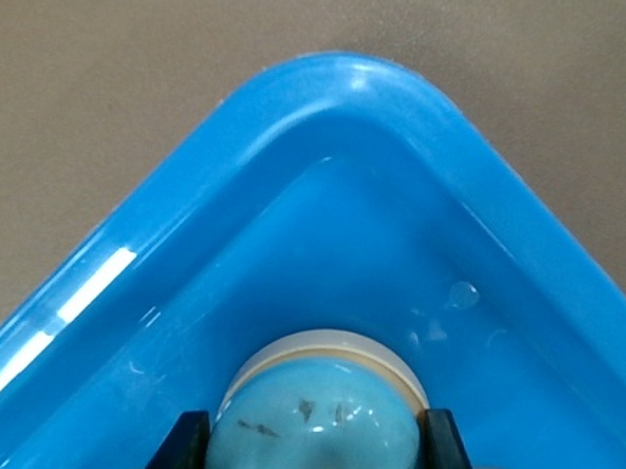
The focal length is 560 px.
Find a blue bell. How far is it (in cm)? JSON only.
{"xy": [315, 453], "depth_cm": 12.7}
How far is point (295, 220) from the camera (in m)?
0.160
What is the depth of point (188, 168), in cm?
12.6
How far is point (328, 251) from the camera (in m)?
0.162
